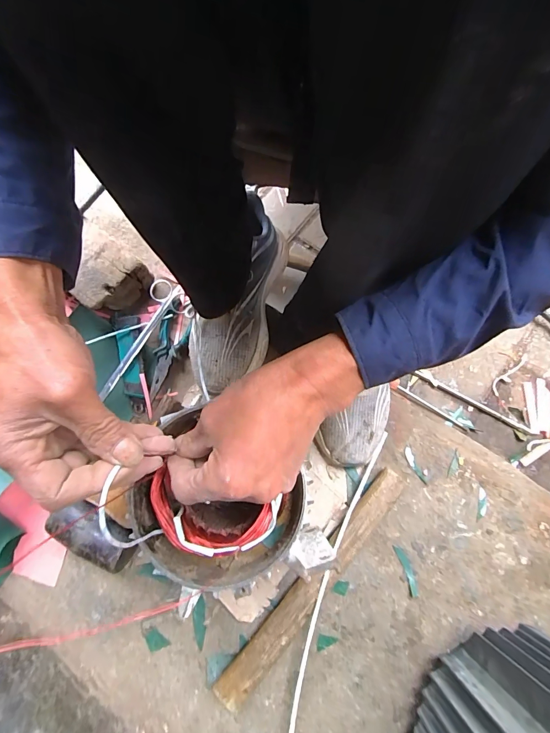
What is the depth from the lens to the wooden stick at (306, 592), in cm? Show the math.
Edges: (398, 475), (221, 703)
True size across the line of sight ~ 34.9 cm
Size in the image = sqrt((398 - 221)**2 + (703 - 475)**2) = 289 px
Focal length ~ 350 px
Distance = focal length * true size / size in the image = 350 * 34.9 / 289 = 42.3 cm
